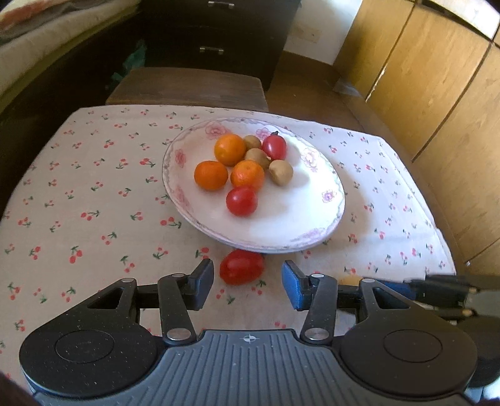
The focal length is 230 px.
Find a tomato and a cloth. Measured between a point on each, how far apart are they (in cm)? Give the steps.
Tomato: at (241, 266), depth: about 17.5 cm
Cloth: at (78, 200), depth: about 19.1 cm
Offset in the image plane: about 17.5 cm
Depth offset = 19.1 - 17.5 = 1.6 cm
Distance = sqrt(offset in the image plane^2 + depth offset^2) = sqrt(17.5^2 + 1.6^2) = 17.6 cm
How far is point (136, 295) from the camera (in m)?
0.085
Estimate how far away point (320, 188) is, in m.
0.256
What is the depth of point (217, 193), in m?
0.231
